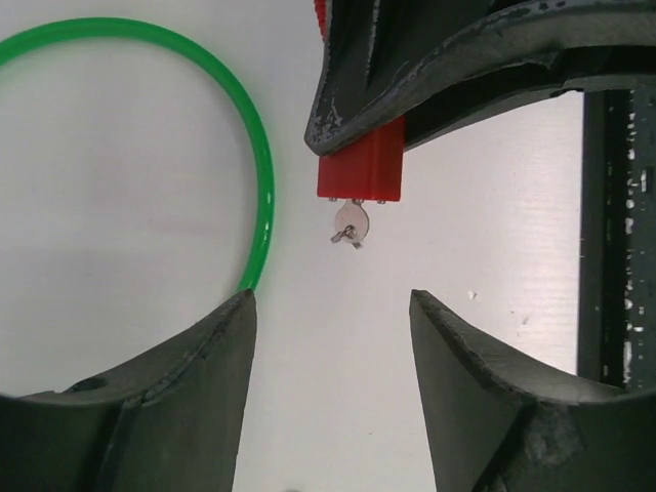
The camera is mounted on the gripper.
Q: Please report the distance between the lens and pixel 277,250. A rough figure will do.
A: Estimated at 0.31 metres.
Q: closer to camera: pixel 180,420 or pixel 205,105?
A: Should be pixel 180,420.
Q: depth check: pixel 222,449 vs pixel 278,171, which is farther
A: Pixel 278,171, by depth.
